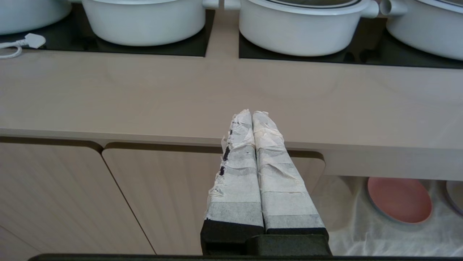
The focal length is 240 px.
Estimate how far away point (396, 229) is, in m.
0.727
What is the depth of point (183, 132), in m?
0.396
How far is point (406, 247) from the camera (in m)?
0.724
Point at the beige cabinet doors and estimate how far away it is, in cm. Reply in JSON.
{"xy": [162, 195], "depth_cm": 50.9}
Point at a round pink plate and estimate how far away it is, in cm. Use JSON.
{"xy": [398, 199], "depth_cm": 78.4}
